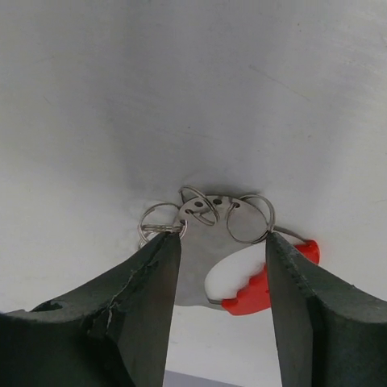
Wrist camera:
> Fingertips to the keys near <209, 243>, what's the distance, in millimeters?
About 45 millimeters.
